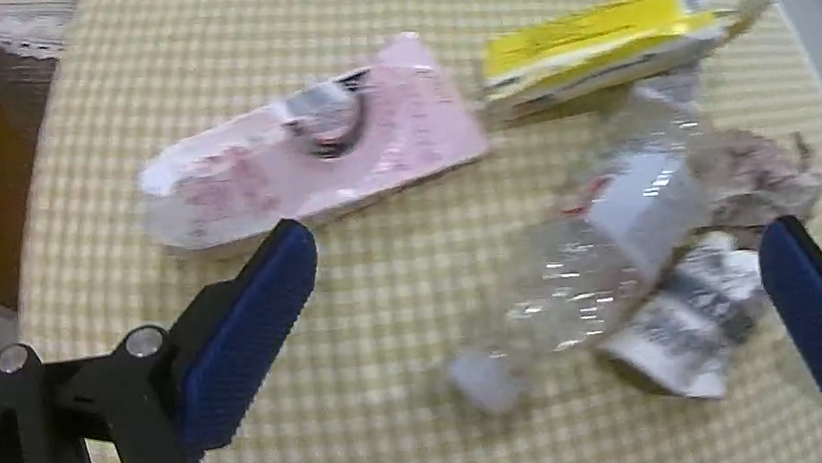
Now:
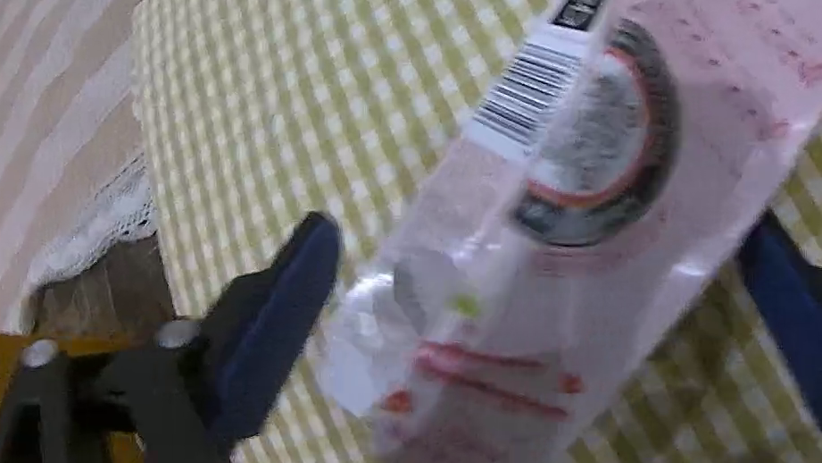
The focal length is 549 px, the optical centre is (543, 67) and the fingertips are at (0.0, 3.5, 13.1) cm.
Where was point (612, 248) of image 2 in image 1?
[315, 162]
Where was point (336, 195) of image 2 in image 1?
[174, 98]
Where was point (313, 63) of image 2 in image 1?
[199, 28]
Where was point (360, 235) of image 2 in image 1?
[175, 122]
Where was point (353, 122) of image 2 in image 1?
[202, 69]
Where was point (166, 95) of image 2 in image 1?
out of view
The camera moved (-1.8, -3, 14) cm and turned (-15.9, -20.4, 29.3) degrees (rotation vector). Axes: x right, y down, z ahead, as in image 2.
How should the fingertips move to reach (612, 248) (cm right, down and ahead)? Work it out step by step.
Same point in image 1: (315, 162)
Lens distortion: too large to triangulate
Depth ≈ 9.1 cm
Right of the camera = (x - centre x) * depth / focal length = (612 - 543) * 9.1 / 549 = 1.1 cm
Down from the camera = (y - centre y) * depth / focal length = (248 - 67) * 9.1 / 549 = 3.0 cm
From the fingertips = (right, down, depth) - fingertips = (1.1, 3.0, 9.1) - (0.0, 3.5, 13.1) = (1.1, -0.5, -4.0) cm
Between the fingers? maybe
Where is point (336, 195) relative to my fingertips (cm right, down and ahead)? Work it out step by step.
Same point in image 1: (174, 98)
Lens distortion: too large to triangulate
Depth ≈ 16.0 cm
Right of the camera ≈ -6.5 cm
Down from the camera ≈ 4.0 cm
From the fingertips = (right, down, depth) - fingertips = (-6.5, 4.0, 16.0) - (0.0, 3.5, 13.1) = (-6.5, 0.5, 2.9) cm
Between the fingers? no
